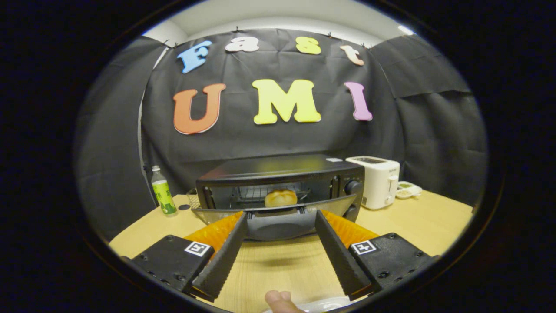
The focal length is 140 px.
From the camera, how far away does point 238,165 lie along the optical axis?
339 millimetres

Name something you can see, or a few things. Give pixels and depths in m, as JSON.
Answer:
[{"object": "toaster oven", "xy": [278, 182], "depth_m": 0.233}]

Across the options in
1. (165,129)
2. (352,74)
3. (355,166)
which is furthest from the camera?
(352,74)

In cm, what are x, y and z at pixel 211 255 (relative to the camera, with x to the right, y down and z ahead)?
(-4.4, 6.7, 6.2)

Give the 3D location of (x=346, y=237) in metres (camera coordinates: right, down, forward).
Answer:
(0.049, 0.065, 0.085)

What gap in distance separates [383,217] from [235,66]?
1052mm

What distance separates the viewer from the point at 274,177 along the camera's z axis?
0.230 metres

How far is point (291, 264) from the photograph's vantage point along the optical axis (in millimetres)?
202

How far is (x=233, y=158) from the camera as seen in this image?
624 mm

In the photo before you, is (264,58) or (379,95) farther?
(379,95)

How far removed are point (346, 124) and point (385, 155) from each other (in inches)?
15.30

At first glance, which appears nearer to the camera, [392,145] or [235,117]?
[235,117]

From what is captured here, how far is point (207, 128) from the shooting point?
60.0 centimetres

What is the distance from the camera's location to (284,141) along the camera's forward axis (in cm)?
65.3

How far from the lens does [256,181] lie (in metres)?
0.228

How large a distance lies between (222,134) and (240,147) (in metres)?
0.114

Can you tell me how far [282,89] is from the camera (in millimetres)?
661

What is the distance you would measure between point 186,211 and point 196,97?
0.639m
